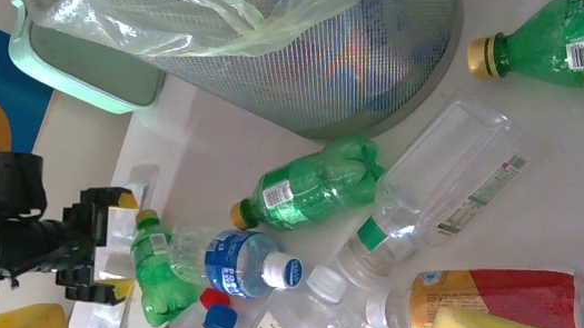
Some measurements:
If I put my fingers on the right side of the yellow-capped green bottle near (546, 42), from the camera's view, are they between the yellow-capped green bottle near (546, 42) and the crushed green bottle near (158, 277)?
no

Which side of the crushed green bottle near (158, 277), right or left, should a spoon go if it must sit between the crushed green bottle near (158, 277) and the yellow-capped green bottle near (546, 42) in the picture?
right

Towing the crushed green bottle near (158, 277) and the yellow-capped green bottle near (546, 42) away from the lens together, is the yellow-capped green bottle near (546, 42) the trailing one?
yes

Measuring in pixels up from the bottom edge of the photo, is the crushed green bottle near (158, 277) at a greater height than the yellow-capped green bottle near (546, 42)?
no

